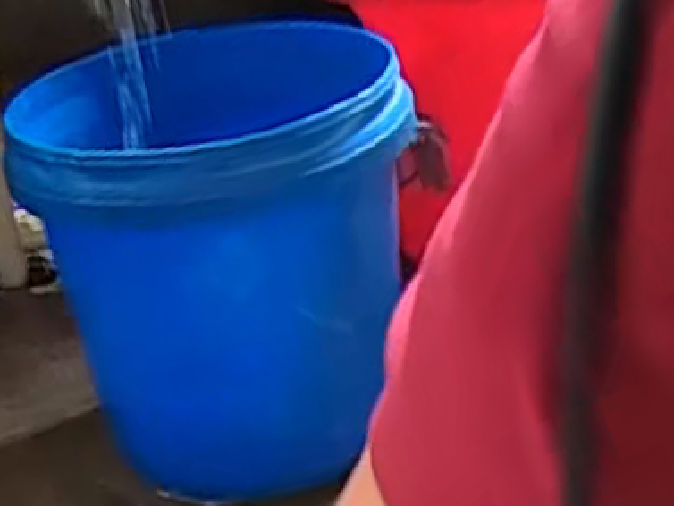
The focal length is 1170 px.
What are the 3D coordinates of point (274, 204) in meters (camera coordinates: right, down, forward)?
(-0.038, -0.028, 0.705)

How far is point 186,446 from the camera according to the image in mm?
790

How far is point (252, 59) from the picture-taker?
882mm

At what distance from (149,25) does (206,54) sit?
0.188 feet

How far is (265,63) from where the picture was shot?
87.4 centimetres

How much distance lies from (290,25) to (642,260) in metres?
0.765

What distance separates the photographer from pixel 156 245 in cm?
69.4

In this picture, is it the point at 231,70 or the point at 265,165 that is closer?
the point at 265,165

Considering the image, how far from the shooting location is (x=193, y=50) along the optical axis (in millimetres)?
888

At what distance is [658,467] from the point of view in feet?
0.563

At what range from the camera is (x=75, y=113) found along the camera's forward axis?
2.799ft

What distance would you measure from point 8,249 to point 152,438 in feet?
1.861

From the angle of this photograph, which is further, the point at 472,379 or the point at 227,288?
the point at 227,288

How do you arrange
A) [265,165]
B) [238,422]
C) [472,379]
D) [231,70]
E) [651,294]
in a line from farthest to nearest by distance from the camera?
[231,70] → [238,422] → [265,165] → [472,379] → [651,294]

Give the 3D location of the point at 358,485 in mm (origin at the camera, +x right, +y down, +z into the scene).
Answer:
(5, 49, 246)

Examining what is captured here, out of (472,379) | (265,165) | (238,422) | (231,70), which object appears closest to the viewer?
(472,379)

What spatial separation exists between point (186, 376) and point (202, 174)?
143mm

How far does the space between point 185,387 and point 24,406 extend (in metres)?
0.274

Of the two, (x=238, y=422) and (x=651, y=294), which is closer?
(x=651, y=294)

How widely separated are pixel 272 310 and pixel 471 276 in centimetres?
53.5

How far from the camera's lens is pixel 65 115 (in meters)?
0.854

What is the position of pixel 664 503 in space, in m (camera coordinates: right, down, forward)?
(0.049, 0.037, 0.175)

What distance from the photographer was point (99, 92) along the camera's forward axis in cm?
85.4
